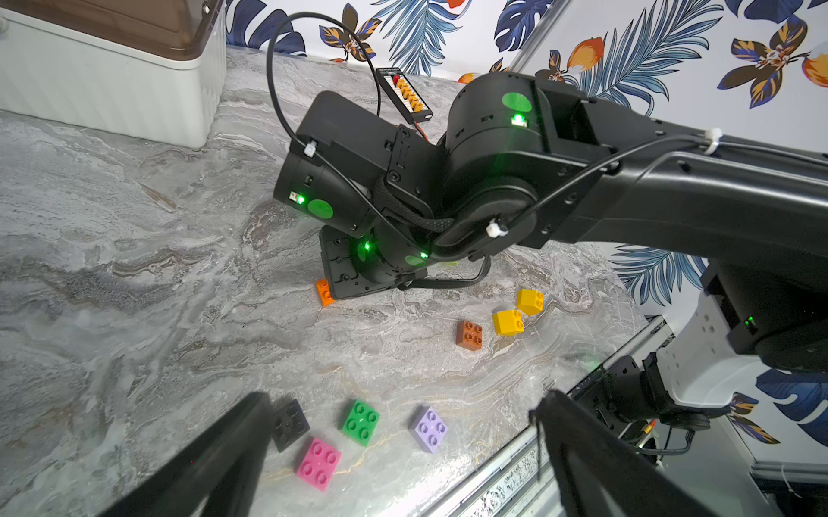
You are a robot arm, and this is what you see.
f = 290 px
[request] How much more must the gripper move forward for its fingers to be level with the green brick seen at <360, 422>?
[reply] About 13.4 cm
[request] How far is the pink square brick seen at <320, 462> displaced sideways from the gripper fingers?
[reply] Left by 8.5 cm
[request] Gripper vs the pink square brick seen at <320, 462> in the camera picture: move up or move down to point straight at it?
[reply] Down
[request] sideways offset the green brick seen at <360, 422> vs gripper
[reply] Left by 5.0 cm
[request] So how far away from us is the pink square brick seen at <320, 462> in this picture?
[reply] About 28.3 cm
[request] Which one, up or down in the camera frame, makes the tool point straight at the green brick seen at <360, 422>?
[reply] Down
